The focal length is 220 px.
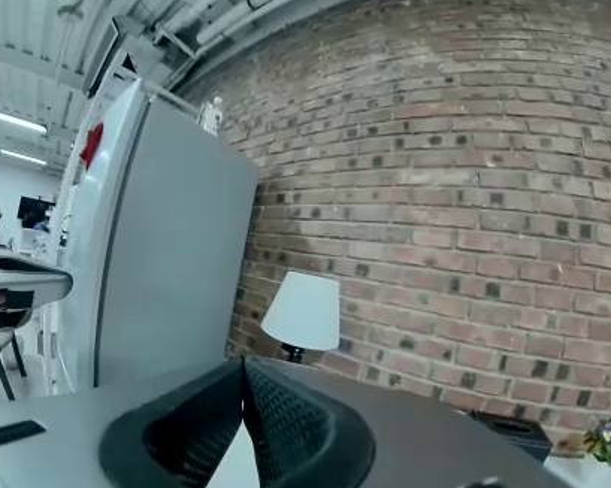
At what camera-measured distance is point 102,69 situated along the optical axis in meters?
1.178

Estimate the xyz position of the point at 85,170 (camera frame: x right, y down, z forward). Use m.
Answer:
(-0.682, -0.252, 0.489)

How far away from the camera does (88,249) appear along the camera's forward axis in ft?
1.146

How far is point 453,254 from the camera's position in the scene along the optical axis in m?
0.589

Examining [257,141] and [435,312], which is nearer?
[435,312]

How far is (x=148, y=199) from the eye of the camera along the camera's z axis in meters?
0.473

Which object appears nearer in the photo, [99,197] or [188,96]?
[99,197]

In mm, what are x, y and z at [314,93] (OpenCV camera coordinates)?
(65, -639, 887)

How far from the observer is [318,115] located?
2.815 feet

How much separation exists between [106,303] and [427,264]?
0.834 meters

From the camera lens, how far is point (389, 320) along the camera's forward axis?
634 mm

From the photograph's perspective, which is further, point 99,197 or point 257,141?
point 257,141

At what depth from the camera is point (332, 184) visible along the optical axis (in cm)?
78.9

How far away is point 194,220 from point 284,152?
490 millimetres

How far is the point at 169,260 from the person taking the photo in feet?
1.793

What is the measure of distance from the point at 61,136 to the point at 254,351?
4.584 meters

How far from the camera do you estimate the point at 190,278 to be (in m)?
0.619

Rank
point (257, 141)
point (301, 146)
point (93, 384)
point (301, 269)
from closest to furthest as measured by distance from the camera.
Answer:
point (93, 384), point (301, 269), point (301, 146), point (257, 141)

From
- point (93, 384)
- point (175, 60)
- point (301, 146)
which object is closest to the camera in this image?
point (93, 384)

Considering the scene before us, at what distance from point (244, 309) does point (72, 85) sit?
3.081 meters

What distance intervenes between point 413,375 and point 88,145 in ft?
3.837

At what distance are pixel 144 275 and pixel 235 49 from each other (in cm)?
165.0

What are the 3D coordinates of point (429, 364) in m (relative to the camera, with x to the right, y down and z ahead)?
(0.347, 0.314, 0.558)
